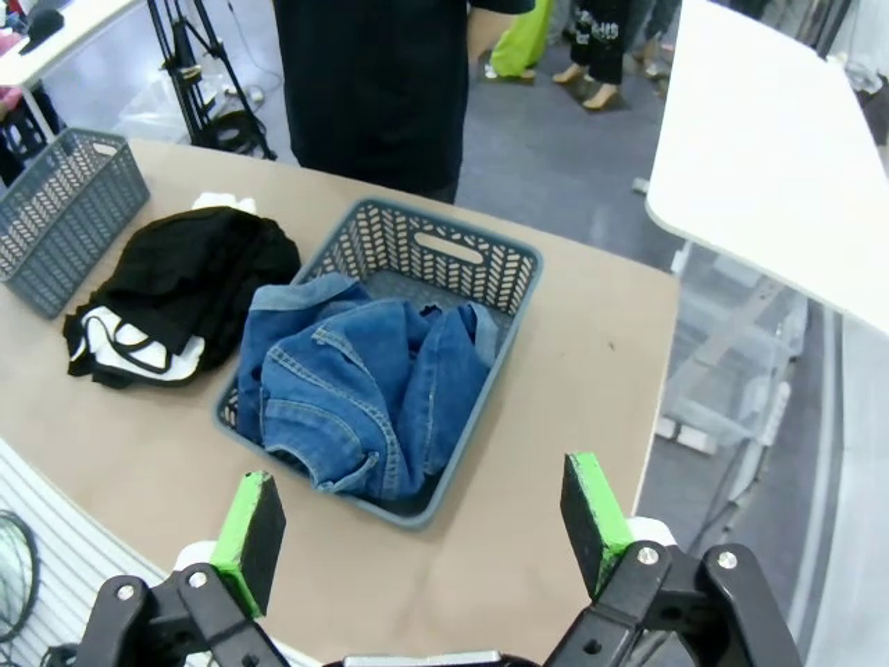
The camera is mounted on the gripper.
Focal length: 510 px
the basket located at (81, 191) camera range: 58.7cm
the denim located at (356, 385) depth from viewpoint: 42.1cm
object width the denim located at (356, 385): 21.8cm
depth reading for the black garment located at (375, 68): 65.3cm
